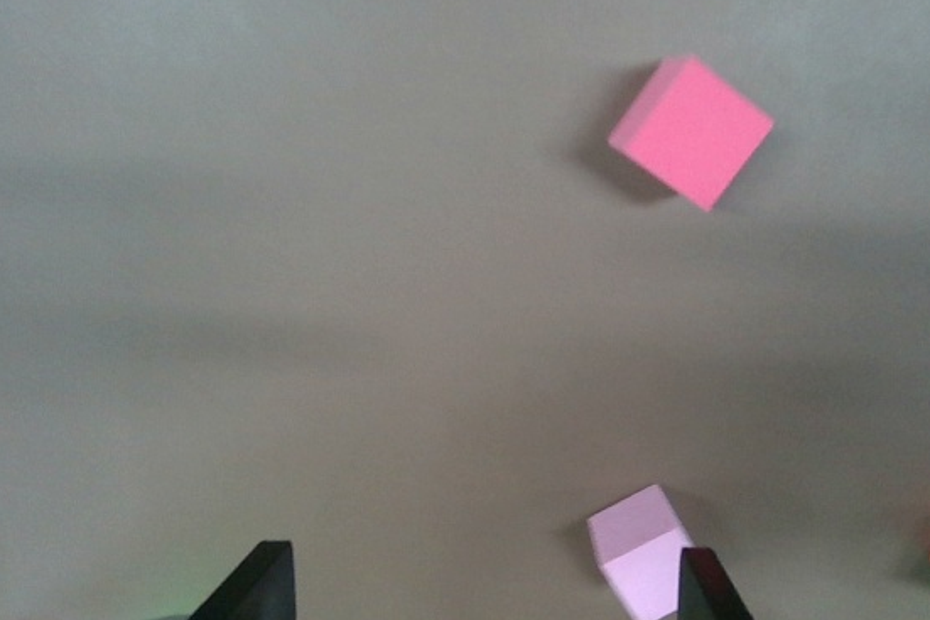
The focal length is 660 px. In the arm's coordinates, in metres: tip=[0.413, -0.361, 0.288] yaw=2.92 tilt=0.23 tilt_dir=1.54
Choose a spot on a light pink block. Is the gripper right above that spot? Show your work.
Light pink block: pixel (643, 553)
Going straight down, the gripper lands at: (492, 287)
Offset right in the image ≈ 0.097 m
Offset up in the image ≈ -0.176 m
Image right, in the arm's axes = (cos(yaw), sin(yaw)) = (cos(2.92), sin(2.92)) = (-0.976, 0.220)
Image up, in the arm's axes = (-sin(yaw), cos(yaw)) = (-0.220, -0.976)
Move = offset right · image right + offset up · image up = 0.097 · (-0.976, 0.220) + (-0.176) · (-0.220, -0.976) = (-0.056, 0.193) m
Target = tip + move = (0.413, -0.361) + (-0.056, 0.193) = (0.357, -0.168) m
Length of the move = √((-0.056)² + 0.193²) = 0.201 m
Lined up (within 0.02 m)? 0.201 ≥ 0.02, so no
